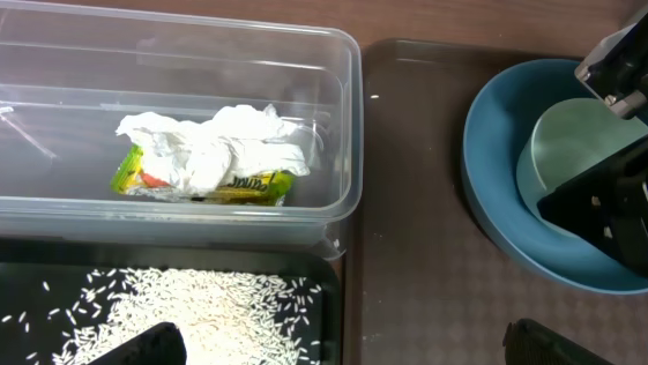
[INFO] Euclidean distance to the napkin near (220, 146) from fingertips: 204 mm
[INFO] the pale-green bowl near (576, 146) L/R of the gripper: right
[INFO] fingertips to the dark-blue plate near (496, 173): 274 mm
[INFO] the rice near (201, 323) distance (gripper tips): 205 mm
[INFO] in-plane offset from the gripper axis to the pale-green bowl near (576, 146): right 203 mm, down 21 mm
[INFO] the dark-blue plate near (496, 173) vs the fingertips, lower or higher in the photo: higher
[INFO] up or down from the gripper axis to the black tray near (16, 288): down
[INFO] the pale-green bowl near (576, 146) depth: 323 mm
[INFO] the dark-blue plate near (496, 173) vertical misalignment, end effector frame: down 44 mm
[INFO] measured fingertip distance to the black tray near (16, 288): 288 mm
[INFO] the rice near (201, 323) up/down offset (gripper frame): down 120 mm
